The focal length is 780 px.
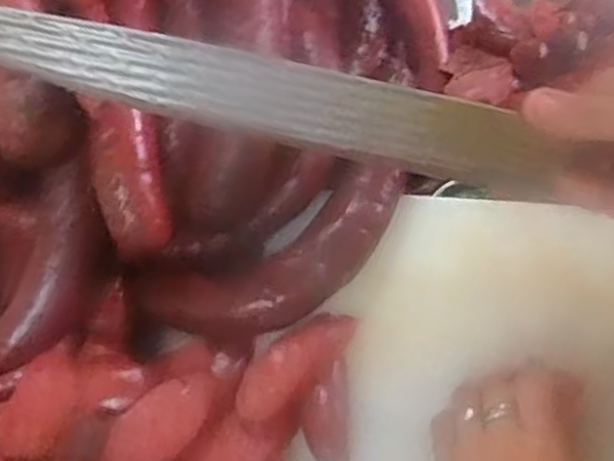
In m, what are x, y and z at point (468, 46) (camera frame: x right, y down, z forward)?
(0.111, -0.125, 0.533)

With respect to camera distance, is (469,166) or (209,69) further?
(469,166)

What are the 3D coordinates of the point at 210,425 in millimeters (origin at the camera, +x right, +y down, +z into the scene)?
(-57, 115, 456)

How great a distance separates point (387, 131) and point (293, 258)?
0.142 metres

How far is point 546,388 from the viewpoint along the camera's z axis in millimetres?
419

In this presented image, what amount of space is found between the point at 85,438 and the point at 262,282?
136 mm

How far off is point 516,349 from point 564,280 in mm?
53

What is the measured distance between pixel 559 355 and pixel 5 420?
0.326 meters

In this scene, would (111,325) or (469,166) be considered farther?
(111,325)

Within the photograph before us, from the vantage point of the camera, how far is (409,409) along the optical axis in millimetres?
475

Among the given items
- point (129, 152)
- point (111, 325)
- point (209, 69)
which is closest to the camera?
point (209, 69)

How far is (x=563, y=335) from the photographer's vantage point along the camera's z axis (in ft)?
1.542

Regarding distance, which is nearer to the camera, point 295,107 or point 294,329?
point 295,107

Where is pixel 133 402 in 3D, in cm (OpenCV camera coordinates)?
(-10.2, 10.2, 46.1)

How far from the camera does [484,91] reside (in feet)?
1.655

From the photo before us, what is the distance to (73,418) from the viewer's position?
44.9 cm

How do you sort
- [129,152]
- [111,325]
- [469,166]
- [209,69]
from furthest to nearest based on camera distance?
[111,325] > [129,152] > [469,166] > [209,69]

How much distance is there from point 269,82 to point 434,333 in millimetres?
214

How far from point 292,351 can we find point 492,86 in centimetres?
21.4

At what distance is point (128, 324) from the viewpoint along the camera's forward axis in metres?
0.509

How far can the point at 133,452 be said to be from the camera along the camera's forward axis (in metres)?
0.446

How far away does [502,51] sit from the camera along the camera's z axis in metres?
0.522

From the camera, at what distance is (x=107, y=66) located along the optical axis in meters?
0.331
